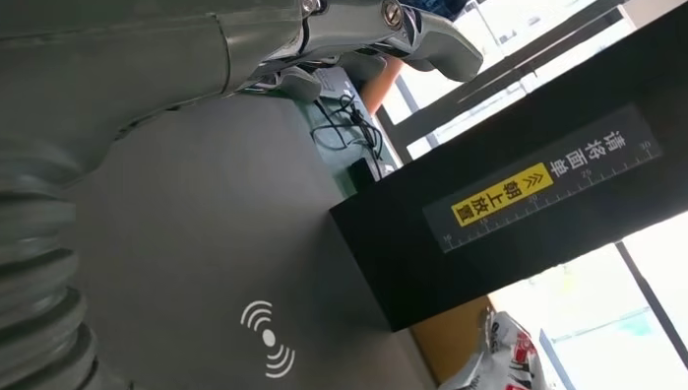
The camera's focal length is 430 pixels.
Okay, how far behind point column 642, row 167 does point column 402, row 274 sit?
Roughly 10.5 centimeters farther from the camera.
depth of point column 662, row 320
About 271.8 centimeters.
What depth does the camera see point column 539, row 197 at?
Maybe 36.9 centimeters.
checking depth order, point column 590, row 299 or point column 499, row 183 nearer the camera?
Point column 499, row 183 sits closer.
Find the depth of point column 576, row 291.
Roughly 303.6 centimeters.
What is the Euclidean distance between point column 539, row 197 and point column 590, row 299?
I'd say 316.2 centimeters.
